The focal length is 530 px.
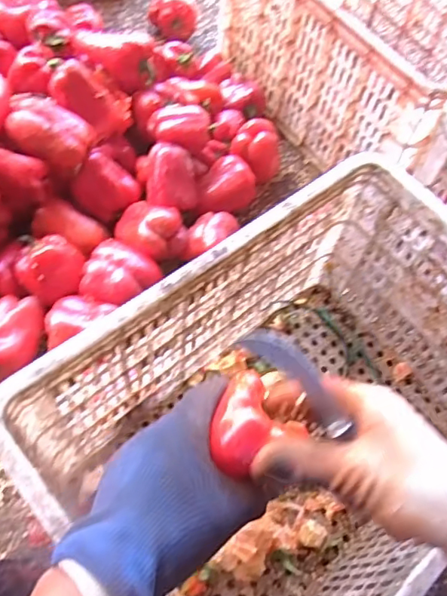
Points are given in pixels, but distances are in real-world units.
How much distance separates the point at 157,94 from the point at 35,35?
0.215 m

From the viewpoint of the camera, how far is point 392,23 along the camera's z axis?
1034mm

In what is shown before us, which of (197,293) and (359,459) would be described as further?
(197,293)

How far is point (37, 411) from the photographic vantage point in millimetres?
508

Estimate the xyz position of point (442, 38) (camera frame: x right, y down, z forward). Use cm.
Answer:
(40.3, -47.5, 95.6)

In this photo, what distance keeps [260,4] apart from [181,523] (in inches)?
33.84

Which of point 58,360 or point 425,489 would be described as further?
point 58,360

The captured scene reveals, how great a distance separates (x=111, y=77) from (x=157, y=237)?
12.06 inches

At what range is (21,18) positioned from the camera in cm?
94.8

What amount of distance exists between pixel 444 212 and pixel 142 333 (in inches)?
14.47

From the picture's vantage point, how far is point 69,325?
0.695m

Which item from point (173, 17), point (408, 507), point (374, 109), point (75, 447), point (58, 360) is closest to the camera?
point (408, 507)

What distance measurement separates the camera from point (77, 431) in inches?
24.03

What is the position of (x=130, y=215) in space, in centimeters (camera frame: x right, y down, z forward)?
(-13.6, -12.2, 81.1)

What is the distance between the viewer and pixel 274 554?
2.138 ft

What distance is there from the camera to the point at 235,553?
62.1cm

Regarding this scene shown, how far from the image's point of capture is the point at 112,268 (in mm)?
739

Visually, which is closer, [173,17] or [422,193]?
[422,193]

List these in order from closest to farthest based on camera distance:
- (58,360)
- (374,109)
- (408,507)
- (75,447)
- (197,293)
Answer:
(408,507), (58,360), (197,293), (75,447), (374,109)

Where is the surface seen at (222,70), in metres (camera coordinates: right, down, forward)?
(0.001, -0.428, 1.017)

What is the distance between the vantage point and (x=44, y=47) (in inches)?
35.04

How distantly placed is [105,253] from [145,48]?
14.12 inches

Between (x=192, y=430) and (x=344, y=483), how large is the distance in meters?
0.105
